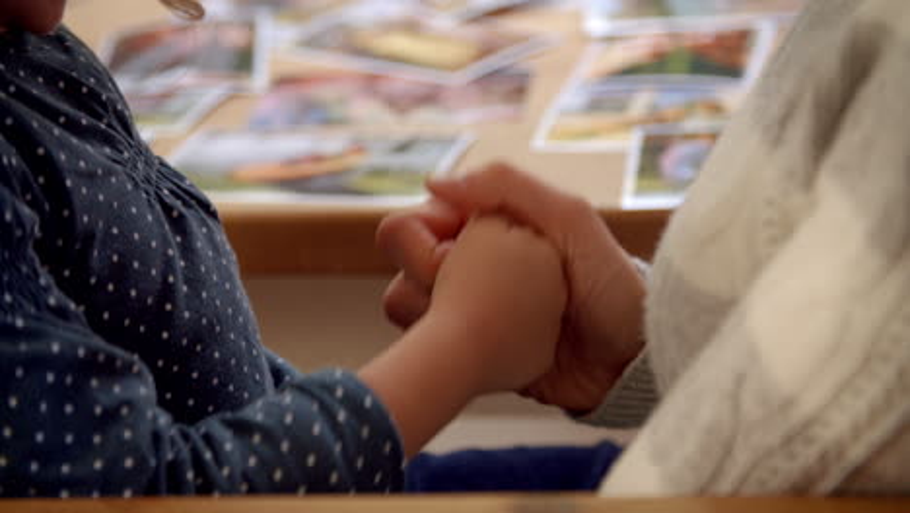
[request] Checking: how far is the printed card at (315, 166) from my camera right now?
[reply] 101.5 centimetres from the camera.
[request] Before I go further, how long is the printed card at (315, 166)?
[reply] 14.5 centimetres, roughly.
